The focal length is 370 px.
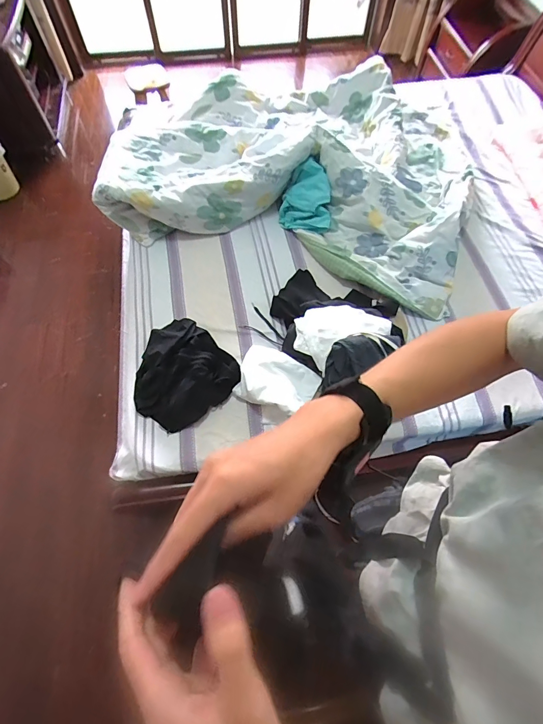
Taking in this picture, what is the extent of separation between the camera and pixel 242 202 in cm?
134.9

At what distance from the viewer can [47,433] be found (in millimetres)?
1402

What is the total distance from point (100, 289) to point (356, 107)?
140.2cm

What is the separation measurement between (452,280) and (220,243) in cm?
84.0

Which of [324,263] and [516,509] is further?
[324,263]

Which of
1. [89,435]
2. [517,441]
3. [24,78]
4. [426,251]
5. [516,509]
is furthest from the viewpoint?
[24,78]

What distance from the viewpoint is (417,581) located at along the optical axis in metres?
0.43

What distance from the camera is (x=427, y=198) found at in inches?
56.13

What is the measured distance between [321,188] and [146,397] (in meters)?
0.96

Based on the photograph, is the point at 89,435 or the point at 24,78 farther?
the point at 24,78

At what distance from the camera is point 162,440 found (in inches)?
41.19

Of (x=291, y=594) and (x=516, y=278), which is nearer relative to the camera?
(x=291, y=594)

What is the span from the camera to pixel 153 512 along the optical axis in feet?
4.84

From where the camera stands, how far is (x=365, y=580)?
1.740 ft

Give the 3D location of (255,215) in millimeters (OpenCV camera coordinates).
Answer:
(-60, -567, 1441)

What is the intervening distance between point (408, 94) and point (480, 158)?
1.444 ft

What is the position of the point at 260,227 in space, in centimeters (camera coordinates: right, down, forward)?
(-4.2, -51.8, 143.5)

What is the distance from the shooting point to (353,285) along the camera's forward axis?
1.29 meters

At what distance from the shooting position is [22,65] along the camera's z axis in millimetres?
1885

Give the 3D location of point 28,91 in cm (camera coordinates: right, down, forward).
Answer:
(-126.7, -141.0, 193.7)

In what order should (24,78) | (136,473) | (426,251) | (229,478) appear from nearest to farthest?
1. (229,478)
2. (136,473)
3. (426,251)
4. (24,78)

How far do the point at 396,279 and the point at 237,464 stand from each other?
3.756ft

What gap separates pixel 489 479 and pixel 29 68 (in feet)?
9.12
